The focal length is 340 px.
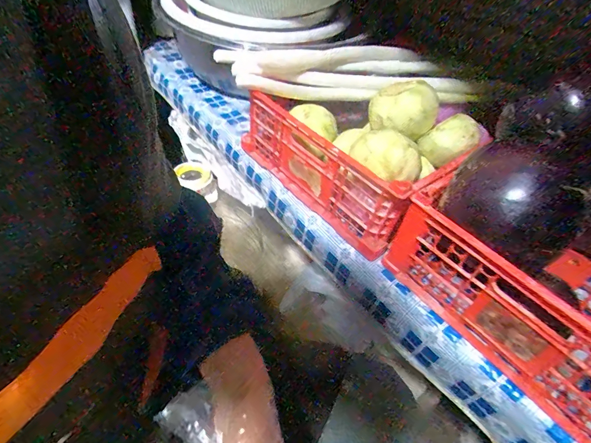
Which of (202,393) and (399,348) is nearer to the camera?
(202,393)

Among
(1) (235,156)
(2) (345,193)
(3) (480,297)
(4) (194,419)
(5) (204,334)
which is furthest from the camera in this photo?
(1) (235,156)

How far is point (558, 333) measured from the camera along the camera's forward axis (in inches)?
14.49

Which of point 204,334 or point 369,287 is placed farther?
point 369,287

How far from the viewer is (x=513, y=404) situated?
42.0 cm

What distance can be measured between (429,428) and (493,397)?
388mm

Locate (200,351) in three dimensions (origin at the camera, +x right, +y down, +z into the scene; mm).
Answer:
(-82, 112, 293)

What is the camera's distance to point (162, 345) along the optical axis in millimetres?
276

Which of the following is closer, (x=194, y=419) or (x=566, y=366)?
(x=194, y=419)

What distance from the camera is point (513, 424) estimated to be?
1.405 feet

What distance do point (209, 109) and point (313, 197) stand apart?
1.213ft

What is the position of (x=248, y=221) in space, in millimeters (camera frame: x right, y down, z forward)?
(-142, -2, 1013)

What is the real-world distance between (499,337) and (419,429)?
17.29 inches

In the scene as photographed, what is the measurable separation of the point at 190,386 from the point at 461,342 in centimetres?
35.3

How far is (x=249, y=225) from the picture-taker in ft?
3.35

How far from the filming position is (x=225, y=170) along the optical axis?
768 mm

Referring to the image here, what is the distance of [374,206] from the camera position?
49.4 centimetres

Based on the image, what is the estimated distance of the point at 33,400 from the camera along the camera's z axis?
191 mm

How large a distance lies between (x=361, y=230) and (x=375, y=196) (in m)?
0.07

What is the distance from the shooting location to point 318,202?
1.945ft

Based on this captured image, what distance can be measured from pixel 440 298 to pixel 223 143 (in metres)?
0.53

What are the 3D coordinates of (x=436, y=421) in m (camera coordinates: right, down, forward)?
(0.303, 0.430, 0.756)

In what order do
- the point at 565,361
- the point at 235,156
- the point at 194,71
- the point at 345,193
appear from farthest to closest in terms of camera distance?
the point at 194,71 → the point at 235,156 → the point at 345,193 → the point at 565,361
